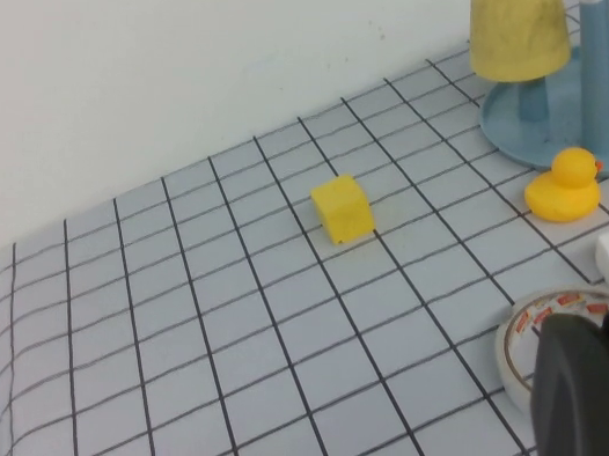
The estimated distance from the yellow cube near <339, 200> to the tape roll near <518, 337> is 0.165 m.
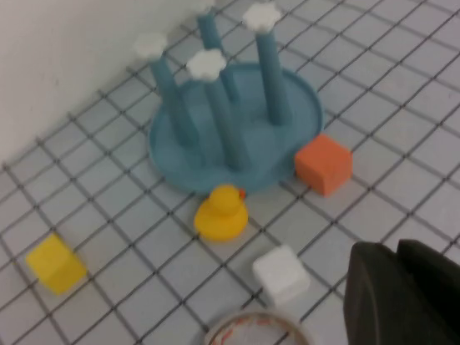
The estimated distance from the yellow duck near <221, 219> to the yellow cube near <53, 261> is 0.156 m.
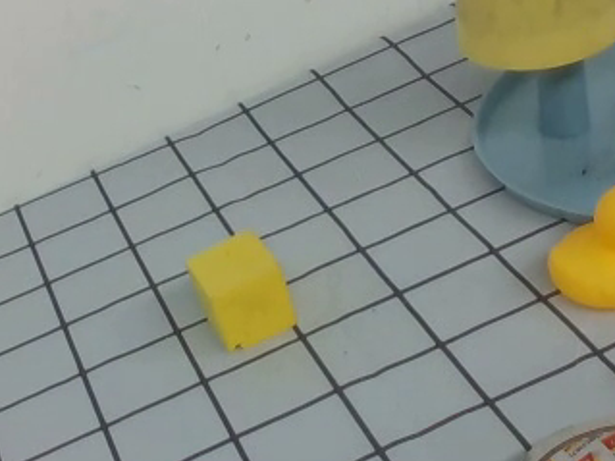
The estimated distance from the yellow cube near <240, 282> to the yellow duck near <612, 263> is 0.154 m.
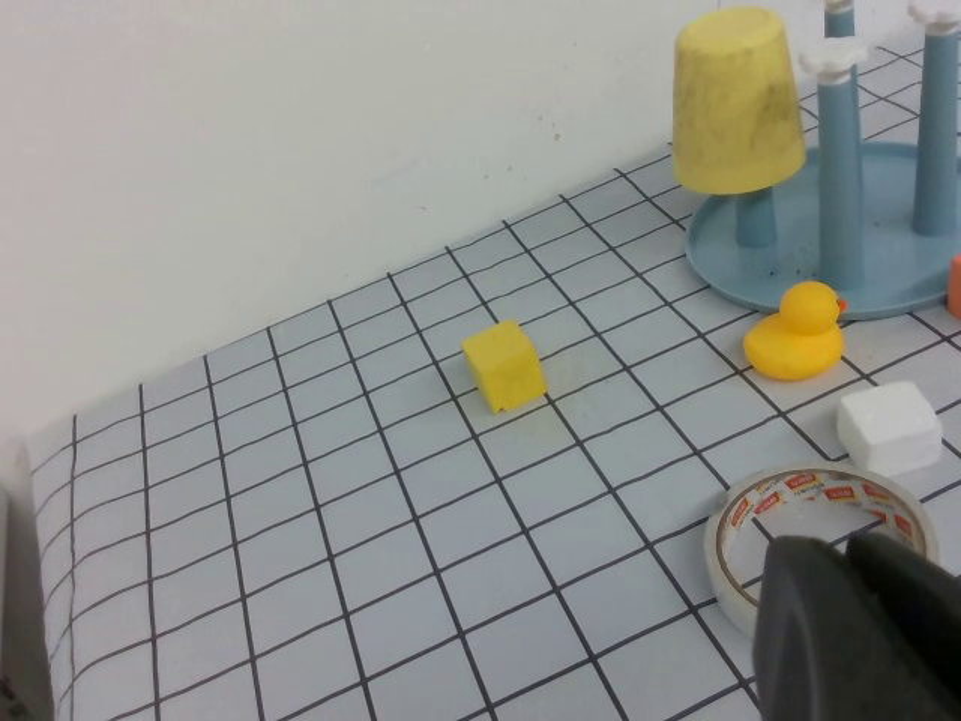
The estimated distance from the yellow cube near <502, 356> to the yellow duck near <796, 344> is 0.157 m.
